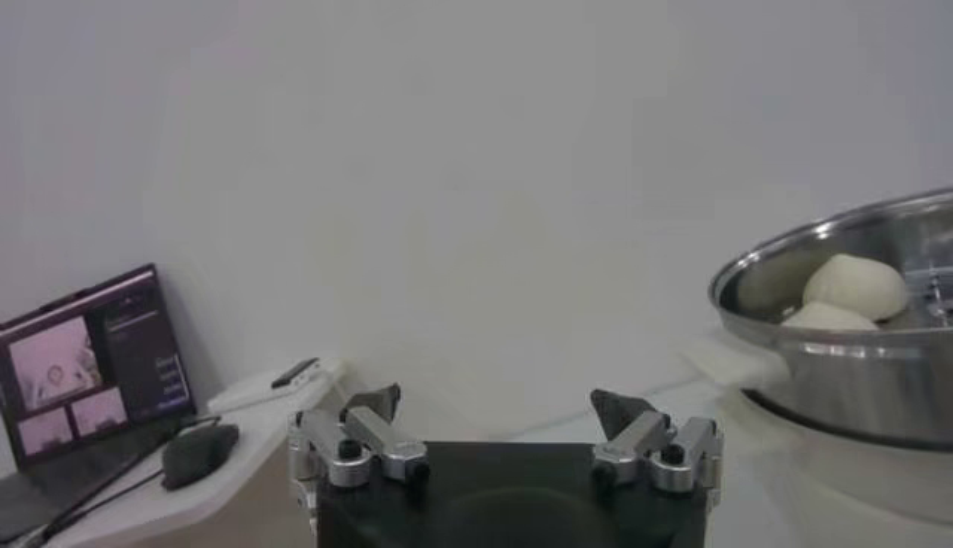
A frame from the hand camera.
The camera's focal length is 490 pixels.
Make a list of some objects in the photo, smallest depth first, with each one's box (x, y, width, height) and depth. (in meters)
- stainless steel steamer pot: [709, 189, 244, 262], 0.275 m
- white steamed bun: [782, 302, 97, 29], 0.375 m
- white steamed bun: [803, 255, 105, 65], 0.418 m
- black computer mouse: [162, 424, 76, 66], 0.508 m
- black laptop: [0, 265, 195, 279], 0.792 m

